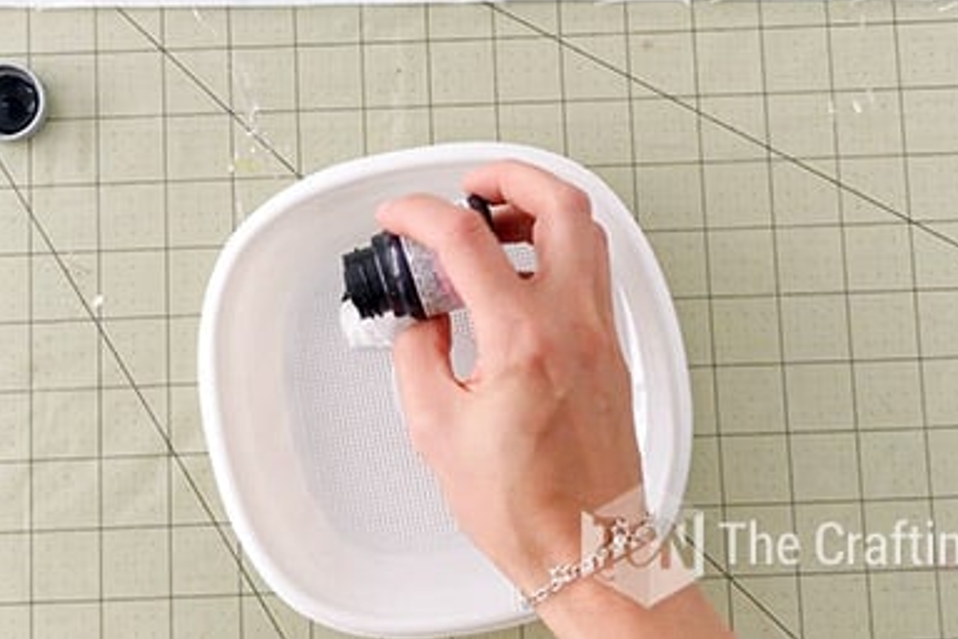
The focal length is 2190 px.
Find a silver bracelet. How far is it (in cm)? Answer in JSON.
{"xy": [595, 560], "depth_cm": 71.7}
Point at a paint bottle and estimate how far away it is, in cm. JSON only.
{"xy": [400, 275], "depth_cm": 75.7}
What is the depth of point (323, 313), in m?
0.869
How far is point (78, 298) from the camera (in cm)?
90.0
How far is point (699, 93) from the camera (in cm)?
91.5
